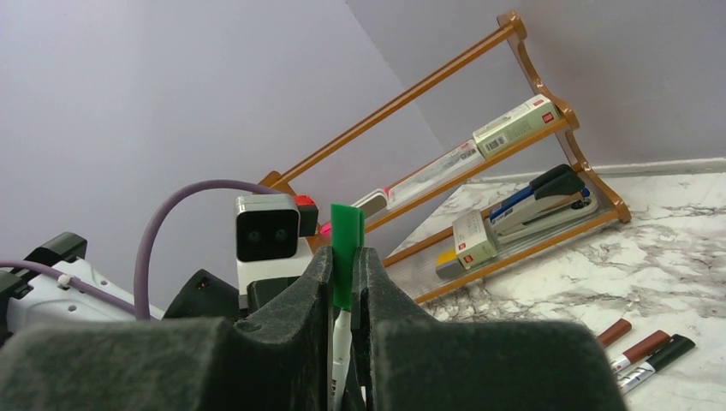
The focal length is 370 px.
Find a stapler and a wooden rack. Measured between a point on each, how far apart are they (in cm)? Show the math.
Stapler: at (553, 201), depth: about 54.7 cm
Wooden rack: at (427, 288), depth: about 64.3 cm
Difference in the image plane: about 22.7 cm
Depth difference = 64.3 - 54.7 = 9.6 cm
Distance = sqrt(difference in the image plane^2 + depth difference^2) = sqrt(22.7^2 + 9.6^2) = 24.6 cm
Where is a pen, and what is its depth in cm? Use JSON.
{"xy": [679, 346], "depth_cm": 32.4}
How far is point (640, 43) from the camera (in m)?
0.468
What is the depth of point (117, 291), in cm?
34.4
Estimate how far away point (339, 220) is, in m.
0.138
